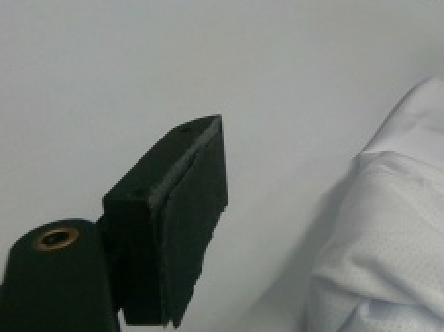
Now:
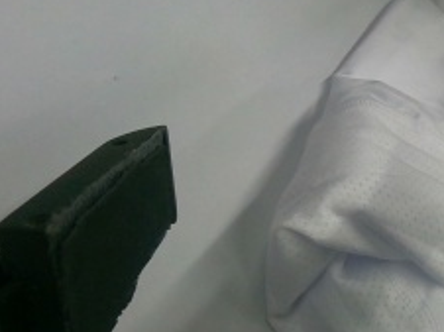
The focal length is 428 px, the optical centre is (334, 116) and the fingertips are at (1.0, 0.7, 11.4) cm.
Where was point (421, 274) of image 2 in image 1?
[432, 315]
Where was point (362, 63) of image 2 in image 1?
[384, 142]
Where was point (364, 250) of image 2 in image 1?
[381, 295]
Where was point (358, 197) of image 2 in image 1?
[371, 251]
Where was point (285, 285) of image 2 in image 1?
[322, 325]
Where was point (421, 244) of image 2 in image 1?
[427, 290]
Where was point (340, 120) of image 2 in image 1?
[361, 190]
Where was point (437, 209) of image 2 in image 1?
[436, 258]
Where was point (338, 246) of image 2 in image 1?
[359, 291]
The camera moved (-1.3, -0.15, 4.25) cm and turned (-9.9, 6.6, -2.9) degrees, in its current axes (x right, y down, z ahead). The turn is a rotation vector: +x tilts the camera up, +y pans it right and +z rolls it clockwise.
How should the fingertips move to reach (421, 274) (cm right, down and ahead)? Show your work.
Match in image 1: (432, 315)
Lens distortion: small
Without the rotation = (432, 315) rotated by (9.9, -6.6, 2.9) degrees = (369, 231)
Parallax in x = 369 − 421 = -52 px
Pixels from centre = 369 − 334 = 35 px
Depth = (focal length × move right − pixels from centre × move ahead) / parallax = (428 × (-1.3) − 35 × 4.25) / (-52) = (-556.4 − 148.75) / (-52) = -705.15 / (-52) = 13.6 cm
Right of the camera = (x − centre x) × depth / focal length = (421 − 334) × 13.6 / 428 = 2.8 cm
Down from the camera = (y − centre y) × depth / focal length = (274 − 116) × 13.6 / 428 = 5.0 cm
Offset = (right, down, depth) − fingertips = (2.8, 5.0, 13.6) − (1.0, 0.7, 11.4) = (1.8, 4.3, 2.2) cm
Between the fingers? no
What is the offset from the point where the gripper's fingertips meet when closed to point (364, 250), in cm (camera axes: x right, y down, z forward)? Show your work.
Match in image 1: (381, 295)
Lens distortion: small
Without the rotation = (381, 295) rotated by (9.9, -6.6, 2.9) degrees = (323, 213)
Parallax in x = 323 − 364 = -41 px
Pixels from centre = 323 − 334 = -11 px
Depth = (focal length × move right − pixels from centre × move ahead) / parallax = (428 × (-1.3) − (-11) × 4.25) / (-41) = (-556.4 − (-46.75)) / (-41) = -509.65 / (-41) = 12.4 cm
Right of the camera = (x − centre x) × depth / focal length = (364 − 334) × 12.4 / 428 = 0.9 cm
Down from the camera = (y − centre y) × depth / focal length = (250 − 116) × 12.4 / 428 = 3.9 cm
Offset = (right, down, depth) − fingertips = (0.9, 3.9, 12.4) − (1.0, 0.7, 11.4) = (-0.1, 3.2, 1.0) cm
Between the fingers? no
